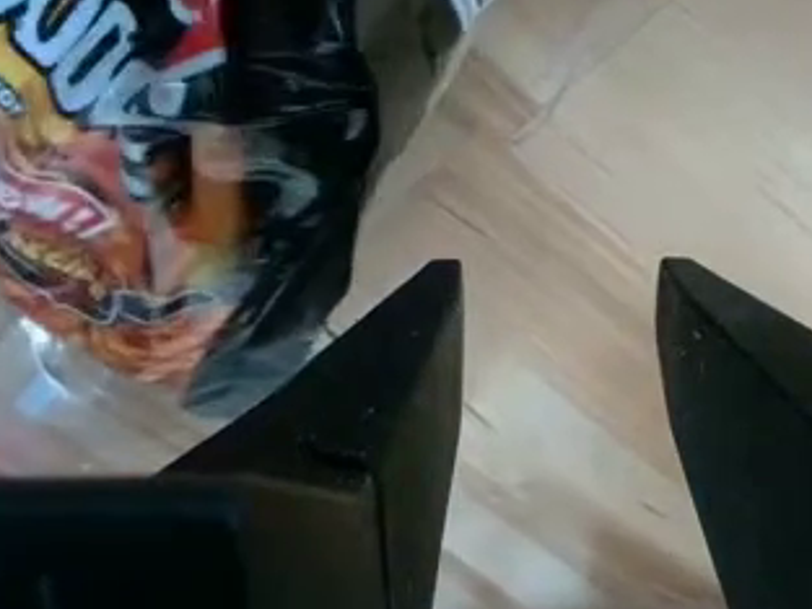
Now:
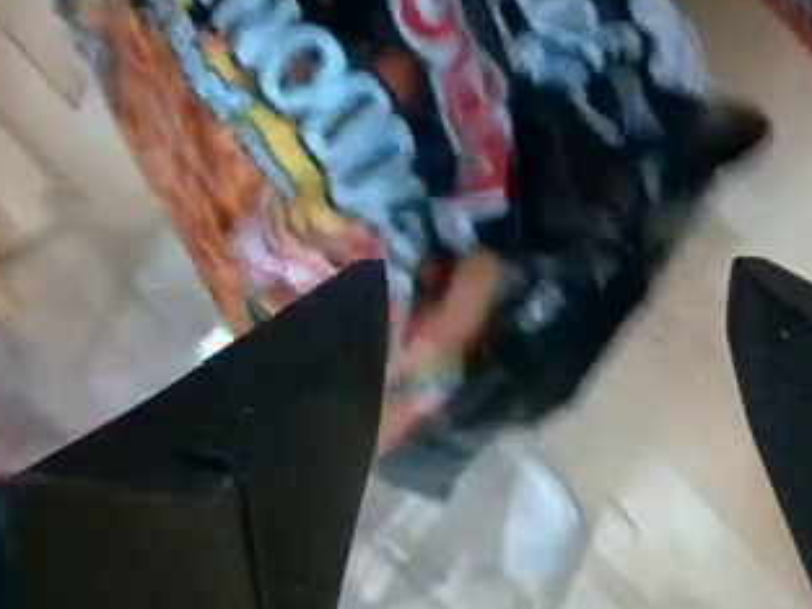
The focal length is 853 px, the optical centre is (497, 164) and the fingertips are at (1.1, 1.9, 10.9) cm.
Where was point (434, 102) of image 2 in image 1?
out of view
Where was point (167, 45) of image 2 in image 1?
out of view
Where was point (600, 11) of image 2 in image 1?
out of view
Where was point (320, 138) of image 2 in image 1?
[35, 37]
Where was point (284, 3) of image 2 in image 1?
out of view
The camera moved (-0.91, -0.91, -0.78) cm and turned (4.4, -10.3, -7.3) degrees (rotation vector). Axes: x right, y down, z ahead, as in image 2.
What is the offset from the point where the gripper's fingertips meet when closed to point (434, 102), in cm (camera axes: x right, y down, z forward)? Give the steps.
Same point in image 1: out of view, so can't triangulate
Estimated depth: about 12.2 cm
Right of the camera = (x - centre x) * depth / focal length = (434 - 497) * 12.2 / 853 = -0.9 cm
Down from the camera = (y - centre y) * depth / focal length = (102 - 164) * 12.2 / 853 = -0.9 cm
Offset = (right, down, depth) - fingertips = (-0.9, -0.9, 12.2) - (1.1, 1.9, 10.9) = (-2.0, -2.8, 1.3) cm
Would closing now pinch that exact spot? no
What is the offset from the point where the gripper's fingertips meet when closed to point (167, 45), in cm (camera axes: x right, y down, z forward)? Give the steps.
Same point in image 1: out of view, so can't triangulate
Estimated depth: about 15.2 cm
Right of the camera = (x - centre x) * depth / focal length = (167 - 497) * 15.2 / 853 = -5.9 cm
Down from the camera = (y - centre y) * depth / focal length = (45 - 164) * 15.2 / 853 = -2.1 cm
Offset = (right, down, depth) - fingertips = (-5.9, -2.1, 15.2) - (1.1, 1.9, 10.9) = (-7.0, -4.0, 4.3) cm
Would closing now pinch that exact spot? no
